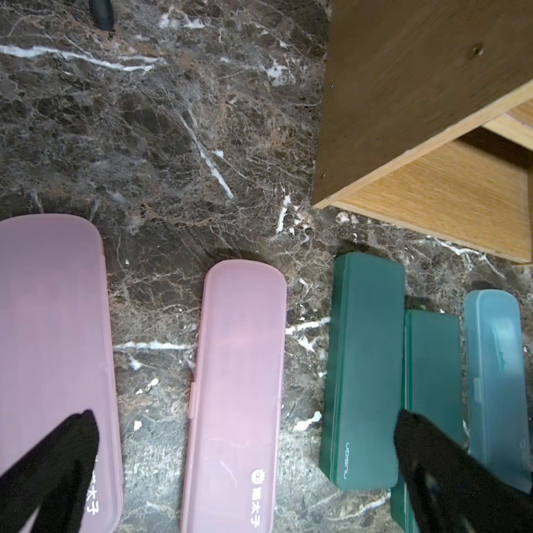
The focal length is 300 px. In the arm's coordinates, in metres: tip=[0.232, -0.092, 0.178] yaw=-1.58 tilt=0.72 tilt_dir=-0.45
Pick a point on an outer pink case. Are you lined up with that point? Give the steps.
Outer pink case: pixel (236, 387)
Where the gripper would land, going straight down: (183, 357)
Gap right in the image ≈ 0.041 m
Gap up in the image ≈ -0.023 m
Image right, in the arm's axes = (cos(yaw), sin(yaw)) = (cos(-1.58), sin(-1.58)) = (-0.009, -1.000)
Image up, in the arm's axes = (-sin(yaw), cos(yaw)) = (1.000, -0.009)
Move = gap right · image right + gap up · image up = 0.041 · (-0.009, -1.000) + (-0.023) · (1.000, -0.009) = (-0.023, -0.041) m
Target = tip + move = (0.232, -0.092) + (-0.023, -0.041) = (0.209, -0.133) m
Distance to move = √((-0.023)² + (-0.041)²) = 0.047 m
Lined up (within 0.02 m)? 0.047 ≥ 0.02, so no
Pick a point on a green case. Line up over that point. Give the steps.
Green case: pixel (358, 459)
Where the gripper would land, going straight down: (183, 357)
Gap right in the image ≈ 0.148 m
Gap up in the image ≈ -0.085 m
Image right, in the arm's axes = (cos(yaw), sin(yaw)) = (cos(-1.58), sin(-1.58)) = (-0.009, -1.000)
Image up, in the arm's axes = (-sin(yaw), cos(yaw)) = (1.000, -0.009)
Move = gap right · image right + gap up · image up = 0.148 · (-0.009, -1.000) + (-0.085) · (1.000, -0.009) = (-0.086, -0.147) m
Target = tip + move = (0.232, -0.092) + (-0.086, -0.147) = (0.146, -0.239) m
Distance to move = √((-0.086)² + (-0.147)²) = 0.170 m
Lined up already (within 0.02 m)? 0.170 ≥ 0.02, so no
